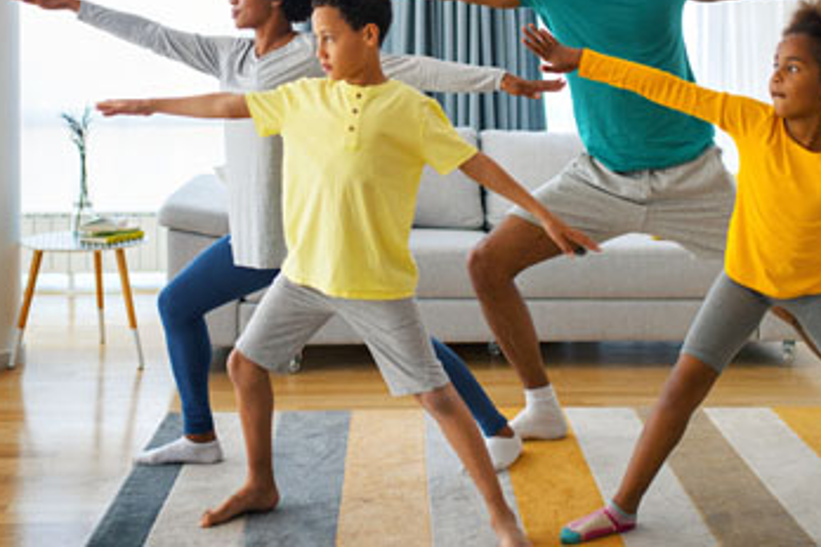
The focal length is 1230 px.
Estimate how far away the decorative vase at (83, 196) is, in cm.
444.1
